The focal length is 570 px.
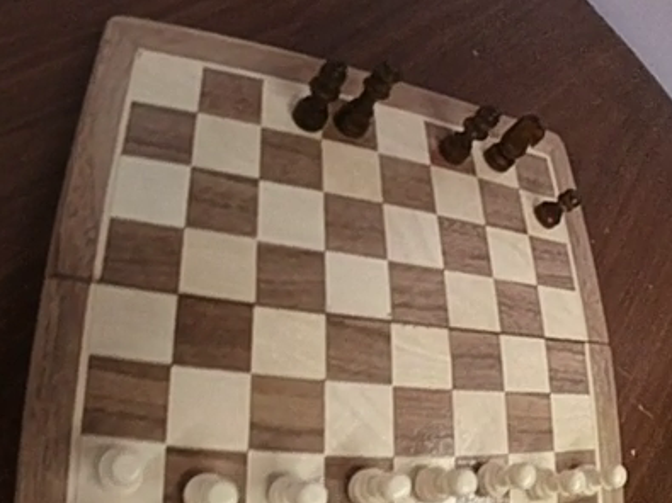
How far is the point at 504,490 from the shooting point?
23.3 centimetres

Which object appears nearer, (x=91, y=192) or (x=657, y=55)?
(x=91, y=192)

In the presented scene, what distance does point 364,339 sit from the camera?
0.239 metres

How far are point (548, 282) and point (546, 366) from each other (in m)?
0.048

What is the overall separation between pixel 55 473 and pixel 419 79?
12.12 inches

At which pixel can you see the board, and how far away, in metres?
(75, 194), 0.211 metres

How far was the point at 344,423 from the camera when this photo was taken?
220mm

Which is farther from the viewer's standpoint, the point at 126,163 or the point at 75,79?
the point at 75,79

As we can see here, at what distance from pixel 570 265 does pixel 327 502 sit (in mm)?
195

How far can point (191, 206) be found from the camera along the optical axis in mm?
230

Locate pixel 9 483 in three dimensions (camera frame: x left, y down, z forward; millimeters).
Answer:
(122, 89, 180)

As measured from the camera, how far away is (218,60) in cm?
26.9

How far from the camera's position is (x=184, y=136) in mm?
243

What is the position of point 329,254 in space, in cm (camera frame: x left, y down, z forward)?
(0.3, 0.1, 24.8)

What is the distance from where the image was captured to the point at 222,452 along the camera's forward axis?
7.72 inches

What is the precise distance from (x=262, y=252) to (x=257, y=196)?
27 millimetres

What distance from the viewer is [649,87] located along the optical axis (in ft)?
1.697

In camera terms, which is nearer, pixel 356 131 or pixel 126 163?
pixel 126 163
